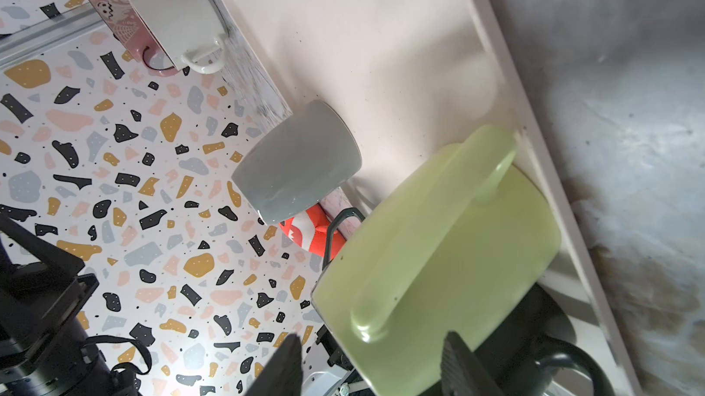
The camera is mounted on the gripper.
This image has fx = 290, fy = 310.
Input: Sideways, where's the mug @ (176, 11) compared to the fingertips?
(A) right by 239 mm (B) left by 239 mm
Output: (B)
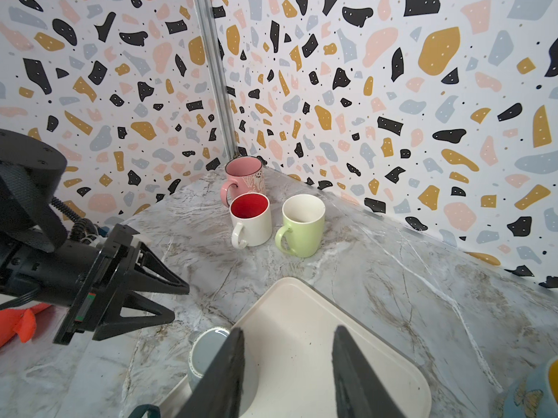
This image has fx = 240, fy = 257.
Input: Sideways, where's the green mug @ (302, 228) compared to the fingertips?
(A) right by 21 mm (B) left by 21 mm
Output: (A)
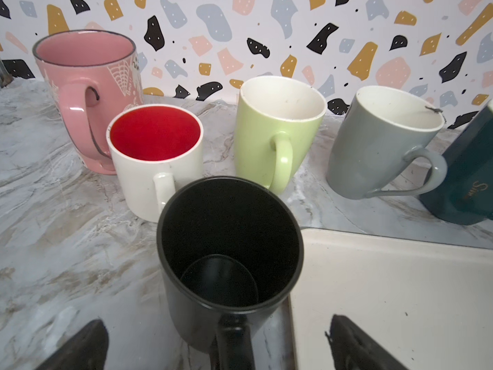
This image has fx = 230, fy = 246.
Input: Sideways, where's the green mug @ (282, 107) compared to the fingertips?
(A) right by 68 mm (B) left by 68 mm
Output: (A)
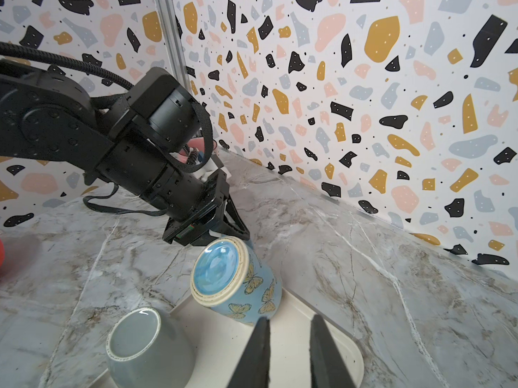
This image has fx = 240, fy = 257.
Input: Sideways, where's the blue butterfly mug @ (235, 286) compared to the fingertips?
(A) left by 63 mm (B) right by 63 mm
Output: (A)
